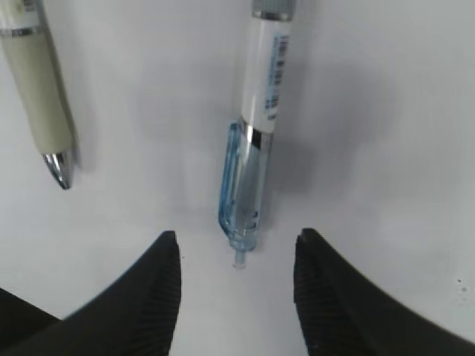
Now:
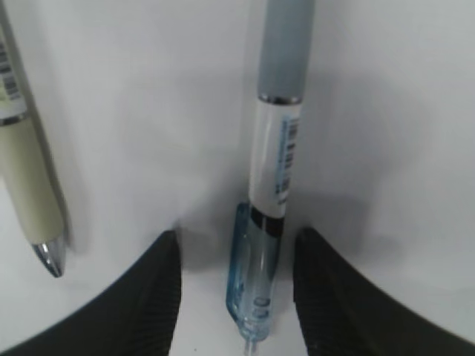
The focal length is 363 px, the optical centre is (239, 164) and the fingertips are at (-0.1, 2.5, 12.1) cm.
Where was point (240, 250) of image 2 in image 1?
[232, 168]
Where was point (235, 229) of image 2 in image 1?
[228, 148]
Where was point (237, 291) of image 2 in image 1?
[229, 207]
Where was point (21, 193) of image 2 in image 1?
[33, 104]
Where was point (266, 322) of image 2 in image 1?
[254, 233]
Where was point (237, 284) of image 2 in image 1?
[228, 201]
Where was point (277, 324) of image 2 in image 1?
[265, 240]
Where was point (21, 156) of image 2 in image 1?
[34, 68]
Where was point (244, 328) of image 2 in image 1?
[234, 239]
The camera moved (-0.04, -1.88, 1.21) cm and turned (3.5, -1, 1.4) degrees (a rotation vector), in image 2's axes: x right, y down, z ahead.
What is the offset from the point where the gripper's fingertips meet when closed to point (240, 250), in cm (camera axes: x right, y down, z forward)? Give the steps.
Match in image 1: (232, 168)
Lens distortion: small
Corrected for the turn = (232, 168) rotated by (-3.5, 1, -1.4) degrees = (239, 190)
Disparity in y = 190 − 250 = -60 px
Pixels from centre = 190 − 164 = 26 px
Depth = (focal length × move down − pixels from centre × move ahead) / disparity = (363 × (-1.88) − 26 × 1.21) / (-60) = (-682.44 − 31.46) / (-60) = -713.9 / (-60) = 11.9 cm
Right of the camera = (x − centre x) × depth / focal length = (240 − 239) × 11.9 / 363 = 0.0 cm
Down from the camera = (y − centre y) × depth / focal length = (250 − 164) × 11.9 / 363 = 2.8 cm
From the fingertips = (right, down, depth) − fingertips = (0.0, 2.8, 11.9) − (-0.1, 2.5, 12.1) = (0.1, 0.3, -0.2) cm
If I closed now, would that point be between the fingertips? yes
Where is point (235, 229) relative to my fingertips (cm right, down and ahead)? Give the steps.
Match in image 1: (228, 148)
Lens distortion: small
Corrected for the turn = (228, 148) rotated by (-3.5, 1, -1.4) degrees = (234, 170)
Disparity in y = 170 − 229 = -59 px
Pixels from centre = 170 − 164 = 6 px
Depth = (focal length × move down − pixels from centre × move ahead) / disparity = (363 × (-1.88) − 6 × 1.21) / (-59) = (-682.44 − 7.26) / (-59) = -689.7 / (-59) = 11.7 cm
Right of the camera = (x − centre x) × depth / focal length = (235 − 239) × 11.7 / 363 = -0.1 cm
Down from the camera = (y − centre y) × depth / focal length = (229 − 164) × 11.7 / 363 = 2.1 cm
From the fingertips = (right, down, depth) − fingertips = (-0.1, 2.1, 11.7) − (-0.1, 2.5, 12.1) = (0.0, -0.4, -0.4) cm
If I closed now, would that point be between the fingertips? yes
